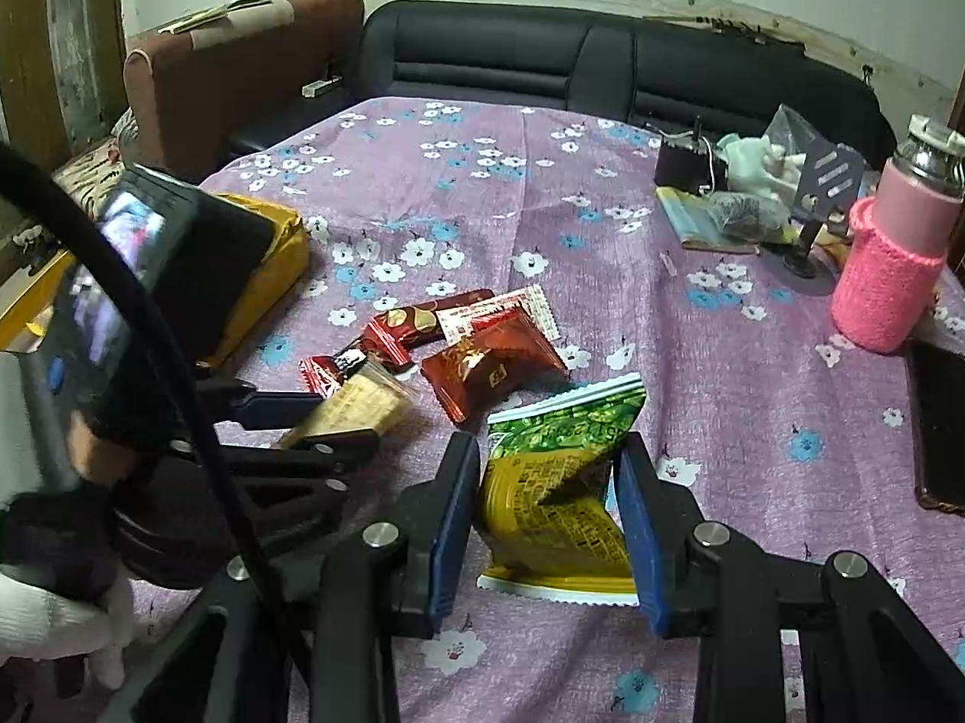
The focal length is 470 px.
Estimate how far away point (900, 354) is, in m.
0.307
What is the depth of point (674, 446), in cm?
24.7
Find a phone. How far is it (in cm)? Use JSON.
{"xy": [932, 397], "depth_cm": 26.0}
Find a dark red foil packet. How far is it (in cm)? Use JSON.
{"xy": [510, 352], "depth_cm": 24.9}
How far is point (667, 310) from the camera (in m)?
0.321
